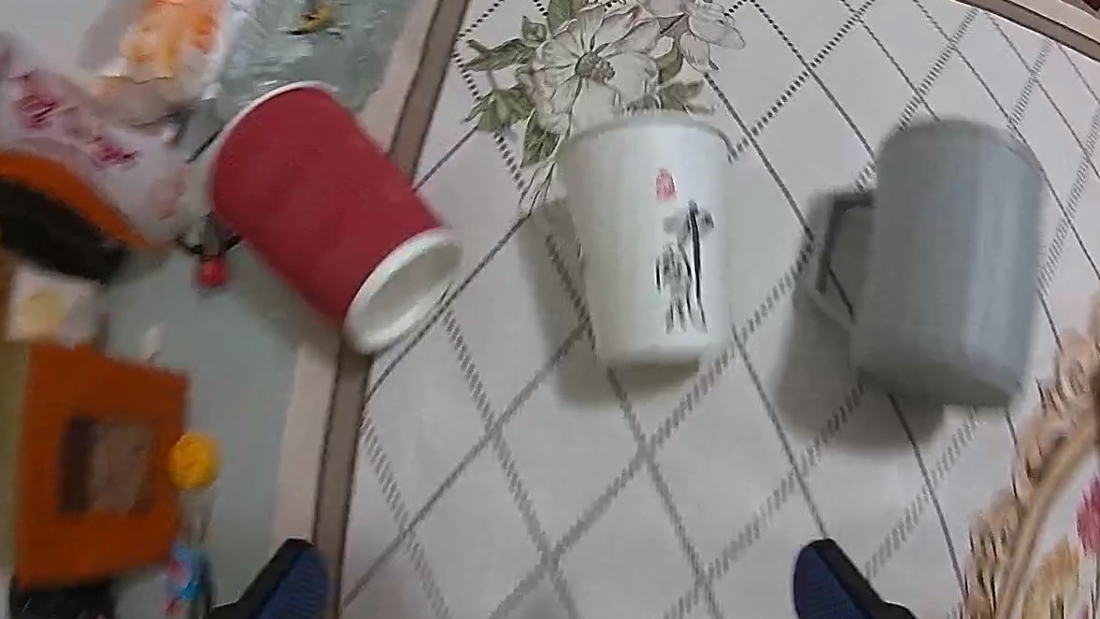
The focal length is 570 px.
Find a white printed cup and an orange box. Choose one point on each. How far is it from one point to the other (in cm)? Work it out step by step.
White printed cup: at (656, 247), depth ≈ 20.0 cm
Orange box: at (85, 452), depth ≈ 21.4 cm
Offset in the image plane ≈ 28.5 cm
Depth offset = 21.4 - 20.0 = 1.4 cm
Distance = √(offset in the image plane² + depth offset²) = √(28.5² + 1.4²) = 28.5 cm
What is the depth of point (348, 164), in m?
0.222
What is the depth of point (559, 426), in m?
0.256
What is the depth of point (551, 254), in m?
0.269
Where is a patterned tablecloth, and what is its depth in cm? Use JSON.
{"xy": [553, 583], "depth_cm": 24.6}
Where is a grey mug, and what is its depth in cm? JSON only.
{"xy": [940, 265], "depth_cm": 16.9}
